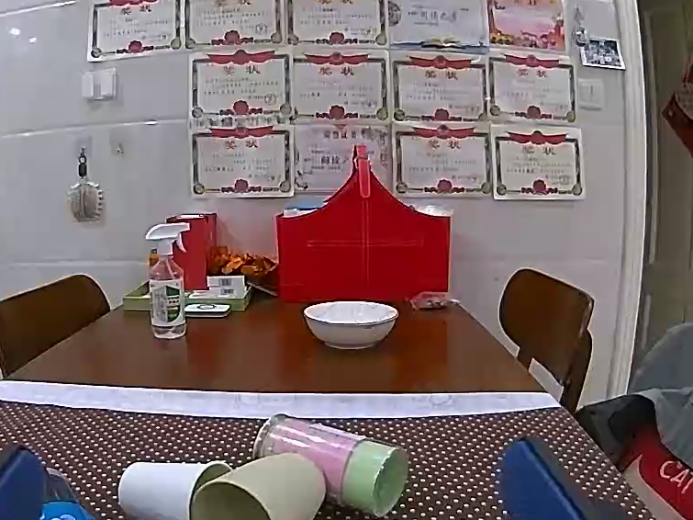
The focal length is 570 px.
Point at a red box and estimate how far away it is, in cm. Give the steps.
Location: (364, 245)
Opposite edges: (276, 223), (450, 223)
Apparent size = 450 - 276 = 174 px
True size ≈ 41.1 cm
Distance = focal length * true size / apparent size = 570 * 41.1 / 174 = 134.6 cm
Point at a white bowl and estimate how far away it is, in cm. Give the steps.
Location: (344, 324)
Opposite edges: (308, 325), (393, 325)
Apparent size = 393 - 308 = 85 px
True size ≈ 14.6 cm
Distance = focal length * true size / apparent size = 570 * 14.6 / 85 = 97.9 cm
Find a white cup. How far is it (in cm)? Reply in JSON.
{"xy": [156, 494], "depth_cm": 43.9}
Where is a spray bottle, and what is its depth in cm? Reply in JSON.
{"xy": [166, 278], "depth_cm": 106.3}
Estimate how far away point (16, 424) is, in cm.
66.5
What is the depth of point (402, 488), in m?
0.49
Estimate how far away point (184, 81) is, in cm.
147.9
